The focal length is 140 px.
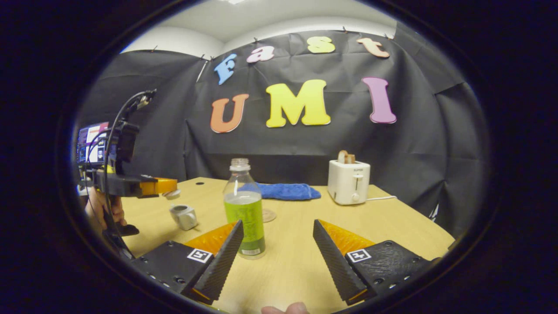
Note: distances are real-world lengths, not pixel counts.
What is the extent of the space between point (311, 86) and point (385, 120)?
463mm

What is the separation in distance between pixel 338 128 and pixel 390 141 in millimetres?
294

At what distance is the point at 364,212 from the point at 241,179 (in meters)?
0.405

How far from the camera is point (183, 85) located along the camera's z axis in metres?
0.959

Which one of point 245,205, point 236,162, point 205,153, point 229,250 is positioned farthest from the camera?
point 205,153

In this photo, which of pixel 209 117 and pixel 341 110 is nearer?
pixel 341 110

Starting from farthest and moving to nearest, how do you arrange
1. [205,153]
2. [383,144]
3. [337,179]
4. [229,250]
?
[205,153] > [383,144] > [337,179] > [229,250]

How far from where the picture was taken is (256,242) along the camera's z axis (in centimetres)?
19.3

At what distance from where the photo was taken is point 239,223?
5.27 inches

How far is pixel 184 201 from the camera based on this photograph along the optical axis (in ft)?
1.551

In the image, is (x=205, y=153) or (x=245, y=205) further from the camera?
(x=205, y=153)

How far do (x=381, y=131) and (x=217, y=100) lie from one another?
1.149m

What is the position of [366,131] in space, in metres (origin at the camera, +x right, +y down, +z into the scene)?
(0.428, -0.164, 0.587)

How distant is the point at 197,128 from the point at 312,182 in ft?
3.297

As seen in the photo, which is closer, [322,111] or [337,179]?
[337,179]

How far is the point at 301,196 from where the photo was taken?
54.7 cm

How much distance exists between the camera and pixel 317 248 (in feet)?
0.756

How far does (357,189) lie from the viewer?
16.67 inches

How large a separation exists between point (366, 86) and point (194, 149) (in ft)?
4.396

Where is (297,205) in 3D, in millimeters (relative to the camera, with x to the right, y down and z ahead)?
(64, 188, 489)

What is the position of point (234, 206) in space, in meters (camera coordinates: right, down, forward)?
(-0.064, 0.073, 0.180)

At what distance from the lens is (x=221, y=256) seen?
0.227 ft

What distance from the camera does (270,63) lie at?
0.812 m
